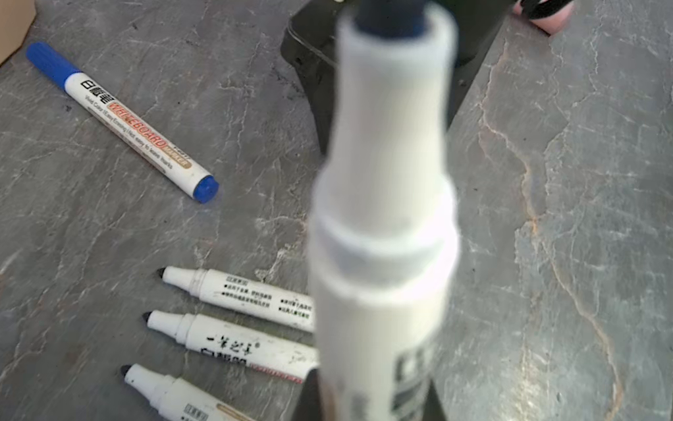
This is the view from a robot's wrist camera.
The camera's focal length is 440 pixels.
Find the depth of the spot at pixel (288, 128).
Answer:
Around 259 millimetres.
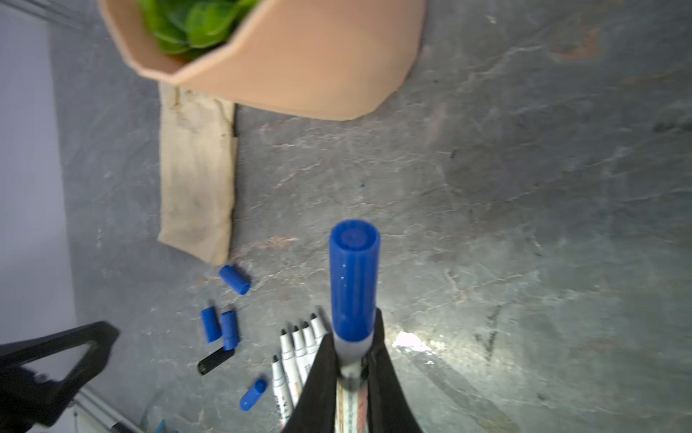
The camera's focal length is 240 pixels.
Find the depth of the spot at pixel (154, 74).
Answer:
Around 89 millimetres.
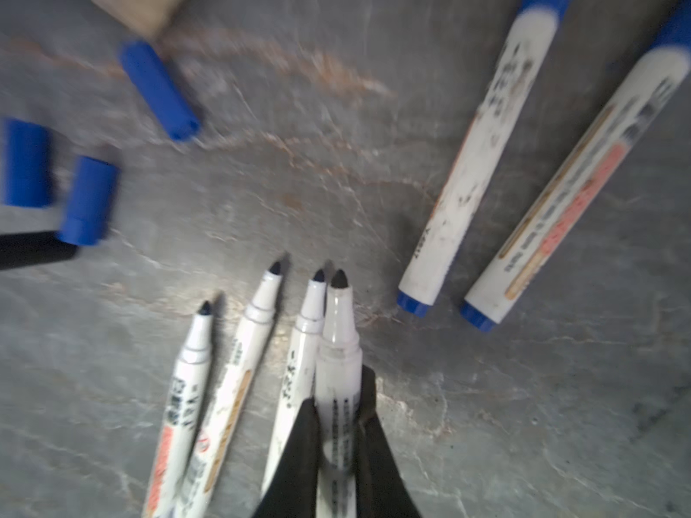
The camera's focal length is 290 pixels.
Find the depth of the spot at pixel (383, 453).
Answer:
Around 68 millimetres.
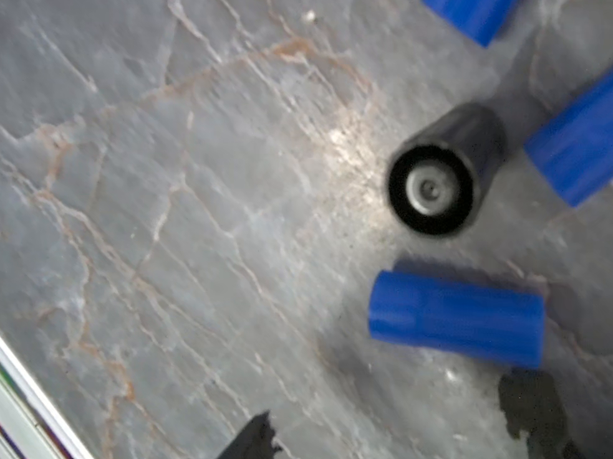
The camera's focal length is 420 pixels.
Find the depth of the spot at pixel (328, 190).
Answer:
Around 96 millimetres.
